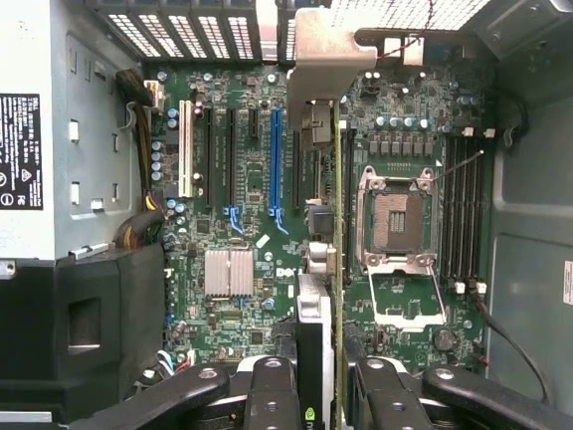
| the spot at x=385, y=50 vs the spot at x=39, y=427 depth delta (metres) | 0.088 |
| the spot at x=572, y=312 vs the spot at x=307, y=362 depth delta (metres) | 0.141 |
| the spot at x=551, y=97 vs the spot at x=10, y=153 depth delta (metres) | 0.075 |
